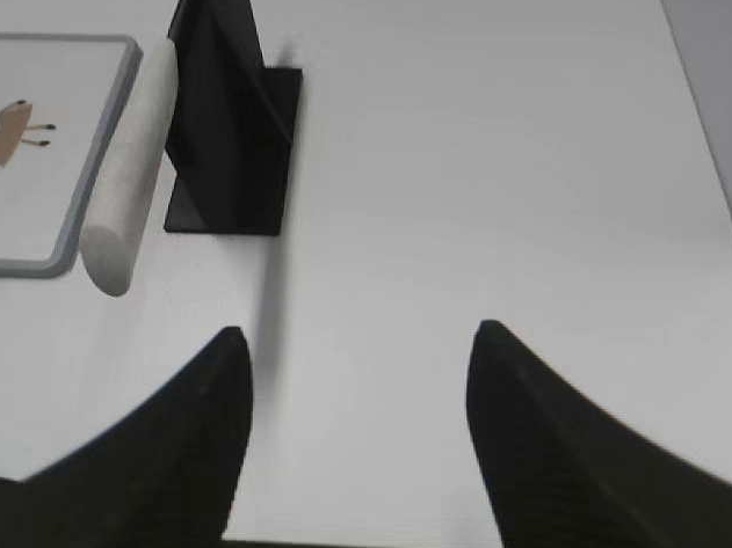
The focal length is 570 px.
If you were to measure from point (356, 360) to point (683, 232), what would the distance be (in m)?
0.24

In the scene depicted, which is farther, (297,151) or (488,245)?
(297,151)

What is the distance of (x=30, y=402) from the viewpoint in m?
0.34

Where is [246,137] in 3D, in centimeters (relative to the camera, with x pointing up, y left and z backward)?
(9.4, 8.2, -39.0)

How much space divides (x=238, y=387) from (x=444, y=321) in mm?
265

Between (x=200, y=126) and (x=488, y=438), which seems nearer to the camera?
(x=488, y=438)

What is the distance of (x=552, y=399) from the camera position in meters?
0.09

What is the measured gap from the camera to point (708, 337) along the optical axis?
0.35 m

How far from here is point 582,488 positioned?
0.07 metres

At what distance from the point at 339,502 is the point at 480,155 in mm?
253

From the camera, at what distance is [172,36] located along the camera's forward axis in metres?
0.29

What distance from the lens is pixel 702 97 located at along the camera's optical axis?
43.2 centimetres

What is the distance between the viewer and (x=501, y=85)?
0.45m

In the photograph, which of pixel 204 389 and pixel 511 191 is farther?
pixel 511 191

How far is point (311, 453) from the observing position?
32.5cm

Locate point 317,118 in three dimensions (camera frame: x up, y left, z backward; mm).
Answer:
(119, 37, -433)

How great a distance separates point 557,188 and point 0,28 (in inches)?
18.76

